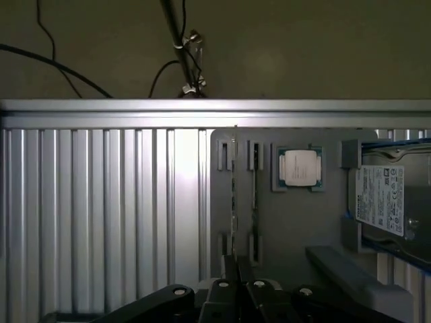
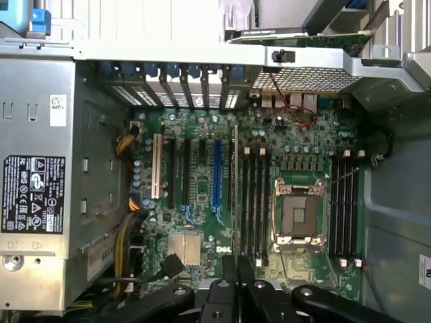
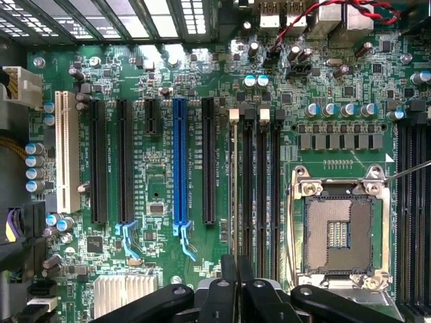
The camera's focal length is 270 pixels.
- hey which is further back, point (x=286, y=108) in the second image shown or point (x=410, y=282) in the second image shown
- Point (x=286, y=108) in the second image shown, by depth.
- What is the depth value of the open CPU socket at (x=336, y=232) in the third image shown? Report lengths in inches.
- I'd say 7.8 inches.
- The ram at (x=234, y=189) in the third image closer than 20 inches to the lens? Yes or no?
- Yes
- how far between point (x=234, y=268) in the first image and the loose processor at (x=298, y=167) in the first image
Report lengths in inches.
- 8.1 inches or so.
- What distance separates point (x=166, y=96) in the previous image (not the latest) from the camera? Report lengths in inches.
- Point (x=166, y=96) in the previous image (not the latest) sits about 12.3 inches away.
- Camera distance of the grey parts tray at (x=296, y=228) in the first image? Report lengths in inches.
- Approximately 12.7 inches.
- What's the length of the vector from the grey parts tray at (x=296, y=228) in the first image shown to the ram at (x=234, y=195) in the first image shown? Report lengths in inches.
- Estimated: 3.4 inches.
